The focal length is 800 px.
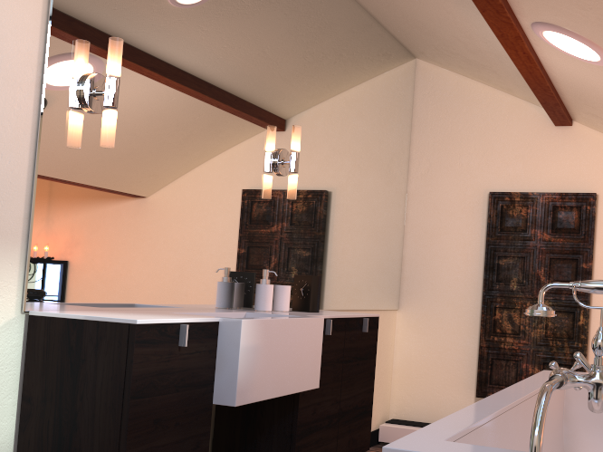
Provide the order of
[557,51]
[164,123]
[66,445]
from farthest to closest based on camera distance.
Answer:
[557,51]
[164,123]
[66,445]

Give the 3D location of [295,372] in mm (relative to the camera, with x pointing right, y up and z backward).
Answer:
(-21, -518, -2822)

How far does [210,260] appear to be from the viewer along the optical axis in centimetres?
312

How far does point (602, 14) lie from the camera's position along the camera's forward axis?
2.58 m

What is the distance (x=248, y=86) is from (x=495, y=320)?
235cm

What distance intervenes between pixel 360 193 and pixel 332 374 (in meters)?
1.44

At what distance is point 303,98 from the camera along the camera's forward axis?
3.83 meters

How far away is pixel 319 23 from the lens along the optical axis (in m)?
3.97

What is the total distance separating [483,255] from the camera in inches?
196

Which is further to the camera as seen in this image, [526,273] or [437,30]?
[526,273]

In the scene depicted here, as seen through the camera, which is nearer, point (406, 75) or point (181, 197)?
point (181, 197)

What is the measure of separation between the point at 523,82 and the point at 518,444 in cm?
258

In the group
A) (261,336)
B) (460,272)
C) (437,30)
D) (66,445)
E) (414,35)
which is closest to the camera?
(66,445)

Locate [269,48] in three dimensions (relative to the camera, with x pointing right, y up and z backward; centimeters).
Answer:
(-14, 76, -352)

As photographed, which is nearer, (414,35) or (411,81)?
(414,35)

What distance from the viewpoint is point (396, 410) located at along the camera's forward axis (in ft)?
16.8

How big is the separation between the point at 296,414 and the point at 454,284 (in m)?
2.25

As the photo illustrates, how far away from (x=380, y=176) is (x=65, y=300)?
8.81ft

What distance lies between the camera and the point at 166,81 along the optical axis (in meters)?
2.85

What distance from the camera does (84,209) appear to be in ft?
8.16

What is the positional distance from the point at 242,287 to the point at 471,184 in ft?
7.32

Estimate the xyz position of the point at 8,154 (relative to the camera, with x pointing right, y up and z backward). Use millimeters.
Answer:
(-785, 190, -2240)

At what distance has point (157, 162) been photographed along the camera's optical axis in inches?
111
